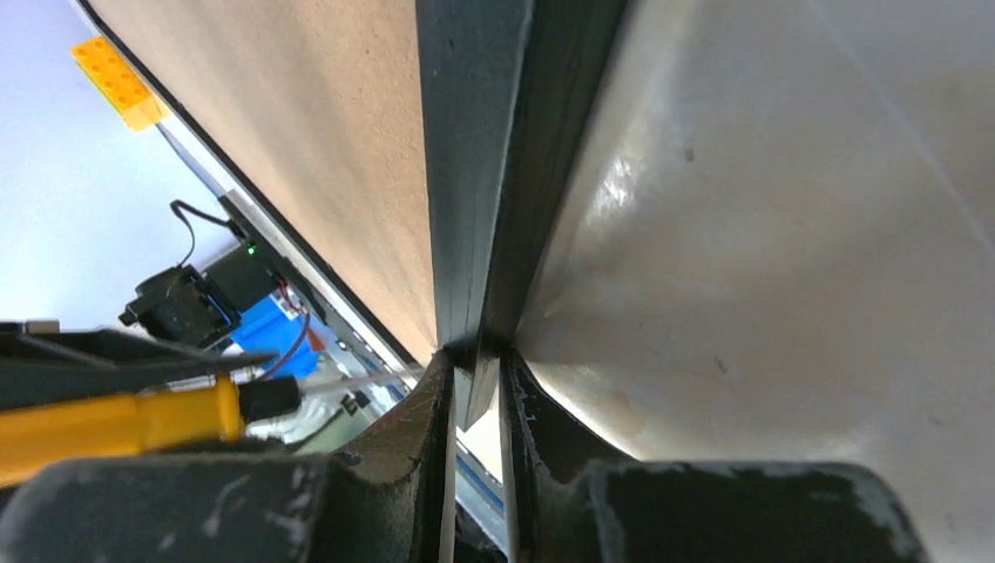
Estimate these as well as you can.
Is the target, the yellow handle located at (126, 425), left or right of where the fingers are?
Left.
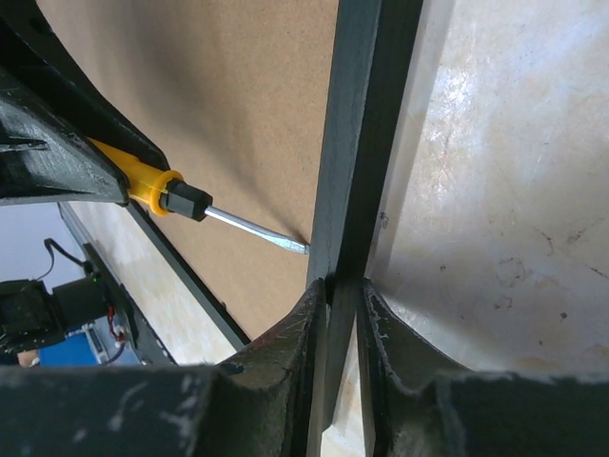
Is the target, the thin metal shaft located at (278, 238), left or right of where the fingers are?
Left.
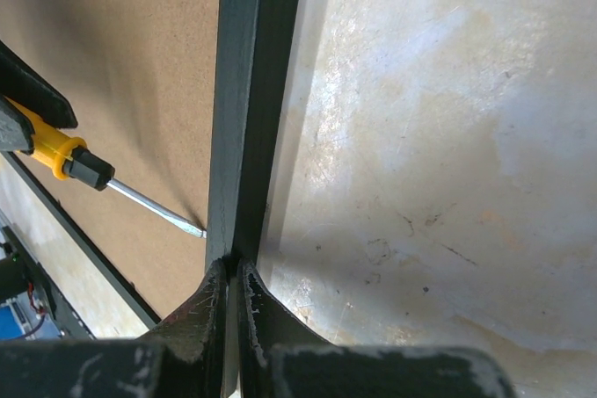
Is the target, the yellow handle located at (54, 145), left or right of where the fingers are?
Left.
